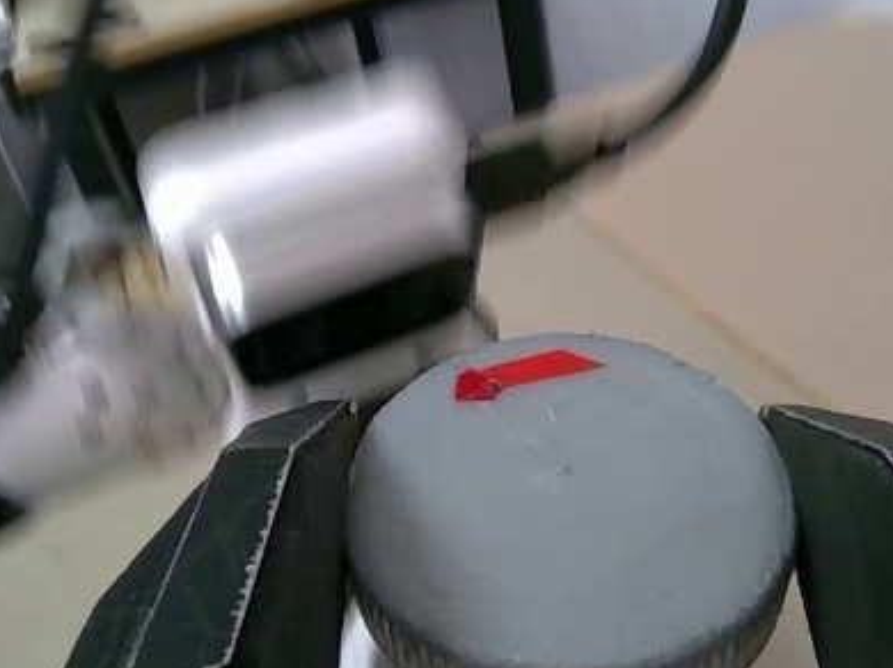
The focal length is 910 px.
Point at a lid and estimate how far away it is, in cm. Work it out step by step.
Pixel: (566, 525)
Edges: (349, 536), (793, 536)
Size in pixels = 793 - 349 = 444 px
Real size ≈ 4.2 cm
Distance = focal length · real size / size in pixels = 910 · 4.2 / 444 = 8.6 cm
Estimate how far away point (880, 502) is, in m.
0.08
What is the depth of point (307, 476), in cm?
8.2
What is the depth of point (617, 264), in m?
0.54
